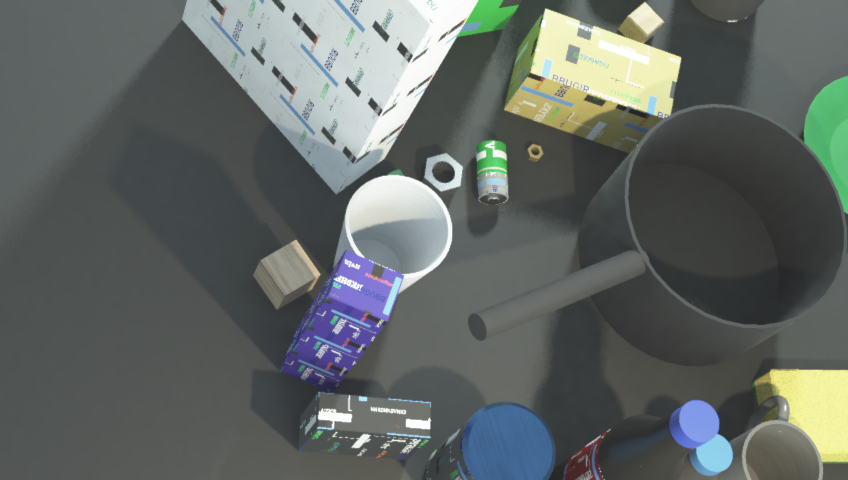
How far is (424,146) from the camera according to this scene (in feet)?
4.53

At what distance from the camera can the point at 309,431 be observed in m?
1.22

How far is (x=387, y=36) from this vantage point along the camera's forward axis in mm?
1125

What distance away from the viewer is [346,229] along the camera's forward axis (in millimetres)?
1219

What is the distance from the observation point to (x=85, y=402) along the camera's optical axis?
122.0cm

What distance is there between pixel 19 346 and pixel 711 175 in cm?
63.3

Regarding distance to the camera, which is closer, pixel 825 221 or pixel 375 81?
pixel 375 81

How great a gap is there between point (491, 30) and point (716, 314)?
32.7 cm

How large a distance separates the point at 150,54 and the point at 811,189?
1.899ft

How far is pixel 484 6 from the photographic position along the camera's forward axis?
138.7cm

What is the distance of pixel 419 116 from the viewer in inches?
54.75

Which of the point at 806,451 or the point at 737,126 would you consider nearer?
the point at 806,451

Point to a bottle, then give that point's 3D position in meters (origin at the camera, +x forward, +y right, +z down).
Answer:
(643, 447), at (1.142, 0.158, 0.150)

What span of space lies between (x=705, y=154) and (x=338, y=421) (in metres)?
0.44

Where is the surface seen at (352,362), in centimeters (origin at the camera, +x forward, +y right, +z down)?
(120.2, -5.4, 9.3)

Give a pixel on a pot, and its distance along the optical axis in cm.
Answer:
(704, 237), 141.9 cm

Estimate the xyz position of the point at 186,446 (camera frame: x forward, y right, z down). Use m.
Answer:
(1.228, -0.184, 0.160)

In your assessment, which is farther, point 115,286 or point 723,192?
point 723,192

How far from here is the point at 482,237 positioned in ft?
4.47
